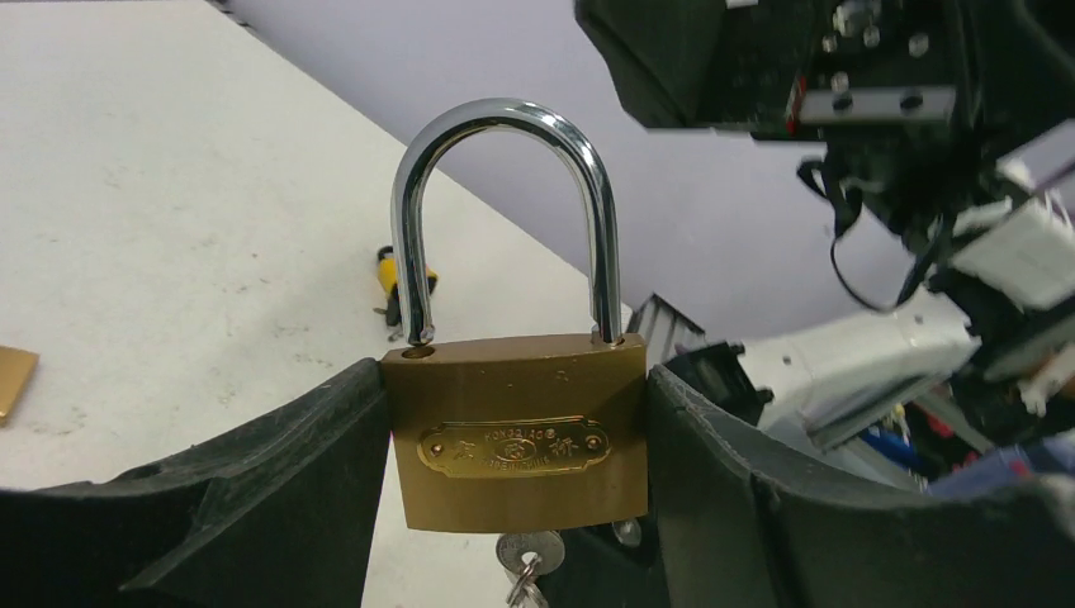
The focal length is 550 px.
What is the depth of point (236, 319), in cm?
42.0
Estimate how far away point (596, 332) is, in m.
0.140
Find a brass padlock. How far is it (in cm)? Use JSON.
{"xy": [516, 408], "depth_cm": 13.5}
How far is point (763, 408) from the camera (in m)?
0.421
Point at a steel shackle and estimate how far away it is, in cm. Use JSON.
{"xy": [487, 114], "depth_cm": 12.4}
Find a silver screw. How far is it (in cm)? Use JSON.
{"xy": [919, 41], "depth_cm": 17.8}
